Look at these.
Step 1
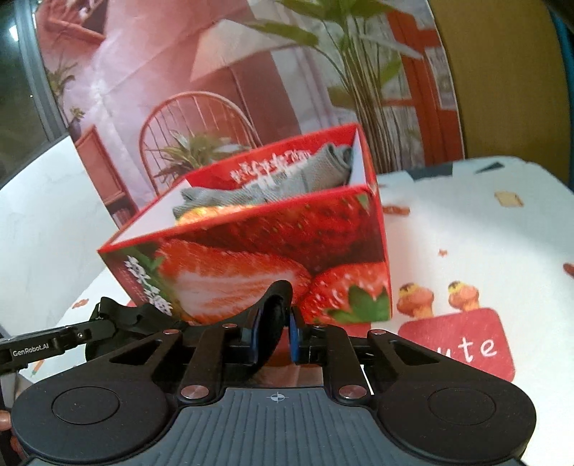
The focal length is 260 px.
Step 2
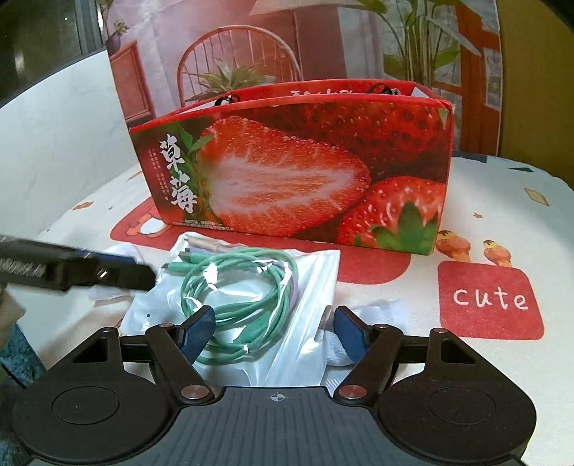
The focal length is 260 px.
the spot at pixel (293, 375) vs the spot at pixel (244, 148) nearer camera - The spot at pixel (293, 375).
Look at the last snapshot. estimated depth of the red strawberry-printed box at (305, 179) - 21 centimeters.
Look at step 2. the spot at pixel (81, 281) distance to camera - 14 centimeters.
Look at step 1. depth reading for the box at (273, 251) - 20 centimeters.
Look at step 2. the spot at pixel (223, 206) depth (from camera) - 26 centimeters.
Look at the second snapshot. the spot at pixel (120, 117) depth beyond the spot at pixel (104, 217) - 61 centimeters.
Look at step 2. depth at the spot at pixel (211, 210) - 27 centimeters.
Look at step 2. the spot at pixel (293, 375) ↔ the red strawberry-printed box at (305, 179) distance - 15 centimeters.
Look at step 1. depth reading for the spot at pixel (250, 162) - 40 centimeters.
